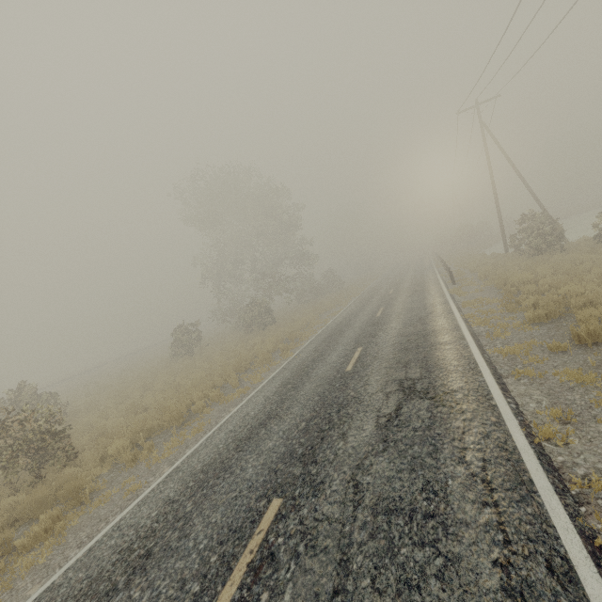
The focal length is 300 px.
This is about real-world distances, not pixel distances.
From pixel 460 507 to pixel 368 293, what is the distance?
24.6m

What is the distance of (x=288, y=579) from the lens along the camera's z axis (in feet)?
11.4

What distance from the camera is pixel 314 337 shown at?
16906 millimetres

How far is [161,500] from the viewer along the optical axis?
19.7 ft

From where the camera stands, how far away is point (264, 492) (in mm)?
5109

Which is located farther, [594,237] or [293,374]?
[594,237]

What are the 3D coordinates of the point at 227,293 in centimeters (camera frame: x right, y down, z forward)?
(-811, -77, 3306)

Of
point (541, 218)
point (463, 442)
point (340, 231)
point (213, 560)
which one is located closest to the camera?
point (213, 560)

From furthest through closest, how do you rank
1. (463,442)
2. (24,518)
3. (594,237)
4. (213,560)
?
(594,237)
(24,518)
(463,442)
(213,560)

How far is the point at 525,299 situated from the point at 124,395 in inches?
803

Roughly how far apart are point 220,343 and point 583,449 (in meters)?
25.4

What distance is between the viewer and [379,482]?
4527 mm

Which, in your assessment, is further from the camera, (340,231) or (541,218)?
(340,231)

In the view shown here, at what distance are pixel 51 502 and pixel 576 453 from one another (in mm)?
11350

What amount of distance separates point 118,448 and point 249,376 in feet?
18.2

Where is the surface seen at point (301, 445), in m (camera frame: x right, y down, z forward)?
(0.01, 2.96, 6.17)

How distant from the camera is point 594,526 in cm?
316

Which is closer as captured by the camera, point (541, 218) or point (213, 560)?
point (213, 560)

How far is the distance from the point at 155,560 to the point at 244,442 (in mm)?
2879

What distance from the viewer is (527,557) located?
3.01 metres

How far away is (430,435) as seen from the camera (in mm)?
5242

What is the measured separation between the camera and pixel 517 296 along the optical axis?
492 inches

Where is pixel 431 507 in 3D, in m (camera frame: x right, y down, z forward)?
(1.67, 2.65, 3.86)
